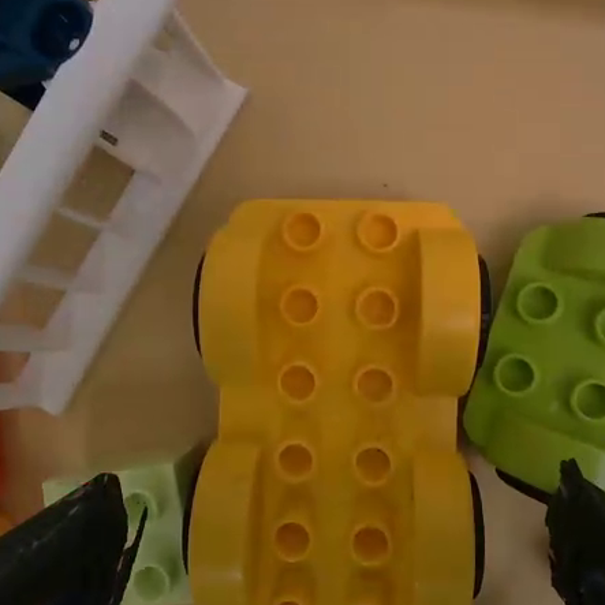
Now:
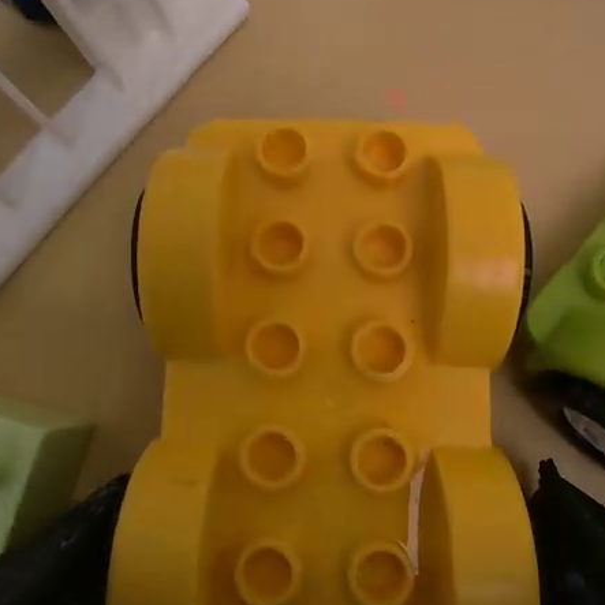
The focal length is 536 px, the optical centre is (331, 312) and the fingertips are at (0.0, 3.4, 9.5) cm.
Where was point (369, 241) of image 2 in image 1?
[366, 303]
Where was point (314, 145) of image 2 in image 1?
[326, 227]
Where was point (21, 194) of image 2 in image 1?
[99, 282]
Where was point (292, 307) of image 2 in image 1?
[310, 353]
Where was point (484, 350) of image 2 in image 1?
[451, 383]
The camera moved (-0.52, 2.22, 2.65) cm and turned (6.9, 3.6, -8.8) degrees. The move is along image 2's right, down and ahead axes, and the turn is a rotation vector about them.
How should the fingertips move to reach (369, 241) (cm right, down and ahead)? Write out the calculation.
Same point in image 1: (366, 303)
Lens distortion: small
Corrected for the turn = (366, 303) rotated by (-6.9, -3.6, 8.8) degrees = (328, 370)
Parallax in y = 370 - 241 = 129 px
Pixels from centre = 370 - 312 = 58 px
Depth = (focal length * move down - pixels from centre * move ahead) / parallax = (536 * 2.22 - 58 * 2.65) / 129 = (1189.92 - 153.7) / 129 = 1036.22 / 129 = 8.0 cm
Right of the camera = (x - centre x) * depth / focal length = (369 - 331) * 8.0 / 536 = 0.6 cm
Down from the camera = (y - centre y) * depth / focal length = (241 - 312) * 8.0 / 536 = -1.1 cm
Offset = (right, down, depth) - fingertips = (0.6, -1.1, 8.0) - (0.0, 3.4, 9.5) = (0.6, -4.5, -1.5) cm
If I closed now, would that point be between the fingertips? no
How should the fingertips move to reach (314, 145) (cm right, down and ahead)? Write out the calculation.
Same point in image 1: (326, 227)
Lens distortion: small
Corrected for the turn = (326, 227) rotated by (-6.9, -3.6, 8.8) degrees = (301, 290)
Parallax in y = 290 - 145 = 145 px
Pixels from centre = 290 - 312 = -22 px
Depth = (focal length * move down - pixels from centre * move ahead) / parallax = (536 * 2.22 - (-22) * 2.65) / 145 = (1189.92 - (-58.3)) / 145 = 1248.22 / 145 = 8.6 cm
Right of the camera = (x - centre x) * depth / focal length = (314 - 331) * 8.6 / 536 = -0.3 cm
Down from the camera = (y - centre y) * depth / focal length = (145 - 312) * 8.6 / 536 = -2.7 cm
Offset = (right, down, depth) - fingertips = (-0.3, -2.7, 8.6) - (0.0, 3.4, 9.5) = (-0.3, -6.1, -0.9) cm
If I closed now, would that point be between the fingertips? no
